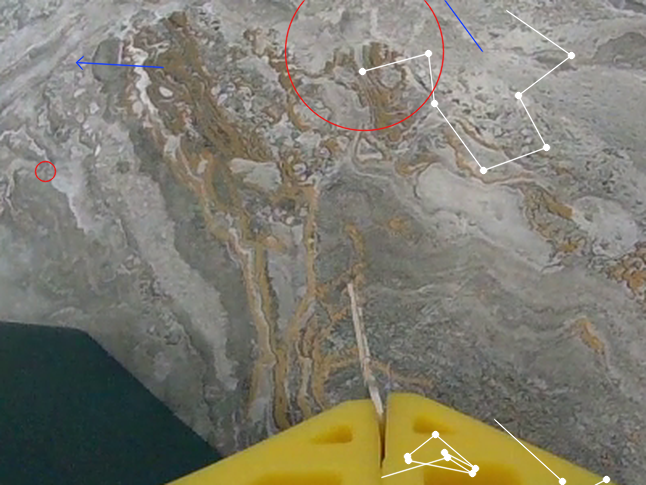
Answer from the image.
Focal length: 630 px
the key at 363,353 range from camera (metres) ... 0.157
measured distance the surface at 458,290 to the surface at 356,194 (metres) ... 0.037
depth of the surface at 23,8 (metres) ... 0.215
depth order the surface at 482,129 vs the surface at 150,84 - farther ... surface at 150,84
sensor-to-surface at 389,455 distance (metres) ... 0.075
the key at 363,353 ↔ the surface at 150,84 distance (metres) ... 0.105
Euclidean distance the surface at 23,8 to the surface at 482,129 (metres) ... 0.160
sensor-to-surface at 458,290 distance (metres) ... 0.157
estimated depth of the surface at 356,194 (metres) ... 0.169
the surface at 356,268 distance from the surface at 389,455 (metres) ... 0.092
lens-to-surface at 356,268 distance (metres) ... 0.165
